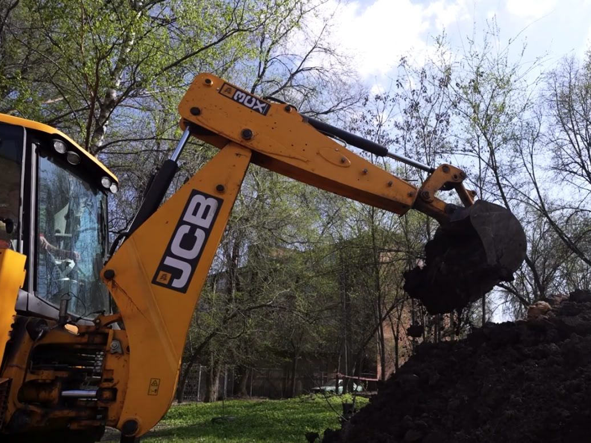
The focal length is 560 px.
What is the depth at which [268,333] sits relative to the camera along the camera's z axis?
18300mm

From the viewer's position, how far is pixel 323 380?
25543 millimetres

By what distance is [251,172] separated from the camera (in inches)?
623

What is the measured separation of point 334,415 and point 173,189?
19.4ft

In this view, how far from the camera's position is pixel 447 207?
481cm

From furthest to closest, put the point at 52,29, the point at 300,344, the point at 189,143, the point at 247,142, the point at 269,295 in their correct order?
the point at 300,344, the point at 269,295, the point at 189,143, the point at 52,29, the point at 247,142

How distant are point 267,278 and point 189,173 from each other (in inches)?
184

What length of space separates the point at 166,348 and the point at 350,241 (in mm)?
8998

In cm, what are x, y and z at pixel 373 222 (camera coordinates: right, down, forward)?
(170, 1, 1208)

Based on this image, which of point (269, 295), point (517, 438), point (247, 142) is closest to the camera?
point (517, 438)

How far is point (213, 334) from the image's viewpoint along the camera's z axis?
15355 millimetres

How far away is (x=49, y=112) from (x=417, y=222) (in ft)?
26.0

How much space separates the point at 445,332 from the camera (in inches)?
337

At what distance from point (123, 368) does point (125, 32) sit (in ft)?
21.9

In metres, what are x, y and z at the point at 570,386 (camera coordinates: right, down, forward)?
(1.93, 1.16, 3.87)

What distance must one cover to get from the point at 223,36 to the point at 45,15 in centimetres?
293

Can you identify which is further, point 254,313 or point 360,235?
point 254,313

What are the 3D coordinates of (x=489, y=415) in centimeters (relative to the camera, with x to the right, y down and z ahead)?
(138, 138, 395)

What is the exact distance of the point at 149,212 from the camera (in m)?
4.18

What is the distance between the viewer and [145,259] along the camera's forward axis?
3888 mm

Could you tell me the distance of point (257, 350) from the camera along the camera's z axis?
20403 mm

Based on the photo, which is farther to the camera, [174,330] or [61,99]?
[61,99]

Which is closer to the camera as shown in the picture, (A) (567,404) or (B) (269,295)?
(A) (567,404)
